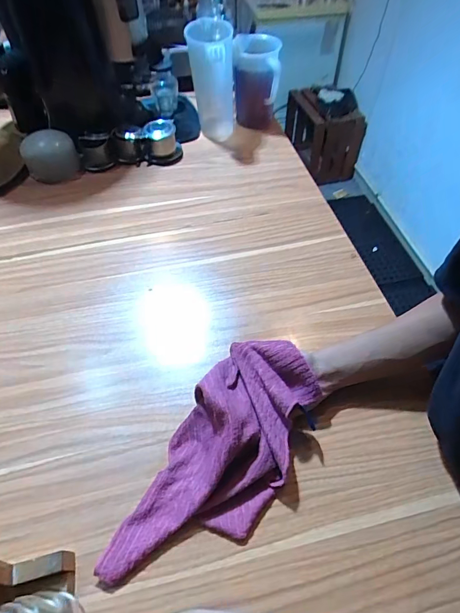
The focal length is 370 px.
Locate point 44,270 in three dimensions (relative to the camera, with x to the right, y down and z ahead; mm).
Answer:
(-333, -65, 666)

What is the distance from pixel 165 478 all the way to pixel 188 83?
3.419 ft

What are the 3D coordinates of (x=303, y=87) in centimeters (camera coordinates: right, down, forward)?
(47.8, -141.9, 239.9)

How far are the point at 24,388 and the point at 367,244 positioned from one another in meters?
2.080

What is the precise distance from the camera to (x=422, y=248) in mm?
2051

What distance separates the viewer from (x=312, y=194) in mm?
790

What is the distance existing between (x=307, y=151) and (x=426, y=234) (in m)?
0.866

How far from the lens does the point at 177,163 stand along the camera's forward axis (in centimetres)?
86.0

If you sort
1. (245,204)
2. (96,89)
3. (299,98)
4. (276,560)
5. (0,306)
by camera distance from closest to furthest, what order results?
(276,560), (0,306), (245,204), (96,89), (299,98)

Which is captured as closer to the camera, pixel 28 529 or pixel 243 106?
pixel 28 529

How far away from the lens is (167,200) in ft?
2.559

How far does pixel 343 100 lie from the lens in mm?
2281

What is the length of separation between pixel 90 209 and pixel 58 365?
368 millimetres

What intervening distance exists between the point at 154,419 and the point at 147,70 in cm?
81.0

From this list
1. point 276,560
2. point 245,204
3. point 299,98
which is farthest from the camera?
point 299,98

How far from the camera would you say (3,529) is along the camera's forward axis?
1.392 ft

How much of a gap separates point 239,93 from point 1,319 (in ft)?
2.322

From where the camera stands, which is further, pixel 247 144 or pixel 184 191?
pixel 247 144

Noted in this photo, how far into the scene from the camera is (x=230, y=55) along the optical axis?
2.565ft

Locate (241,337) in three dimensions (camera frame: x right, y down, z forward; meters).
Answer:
(0.018, 0.048, 0.571)

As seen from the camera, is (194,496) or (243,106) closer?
(194,496)

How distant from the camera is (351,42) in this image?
205.6 cm

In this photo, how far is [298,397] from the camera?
47.7 centimetres
